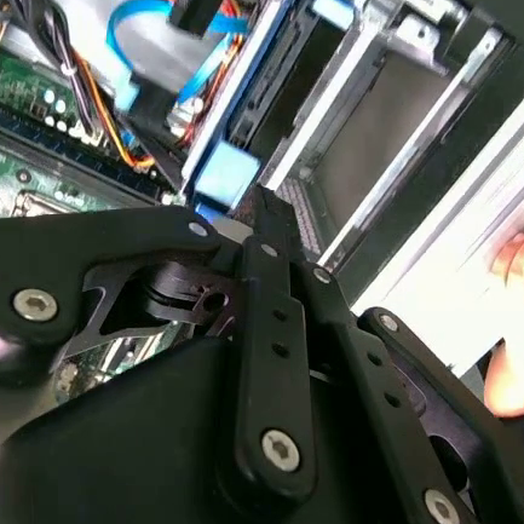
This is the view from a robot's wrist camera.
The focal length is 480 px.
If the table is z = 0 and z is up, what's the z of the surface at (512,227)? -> 0 cm
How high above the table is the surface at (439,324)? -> 0 cm
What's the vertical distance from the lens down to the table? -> 37 cm
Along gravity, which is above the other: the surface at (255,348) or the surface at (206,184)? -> The surface at (255,348)
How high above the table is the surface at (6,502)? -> 34 cm
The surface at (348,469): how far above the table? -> 32 cm
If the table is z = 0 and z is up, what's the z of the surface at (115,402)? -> 32 cm
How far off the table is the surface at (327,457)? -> 32 cm
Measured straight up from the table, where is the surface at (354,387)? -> 31 cm
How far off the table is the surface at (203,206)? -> 16 cm
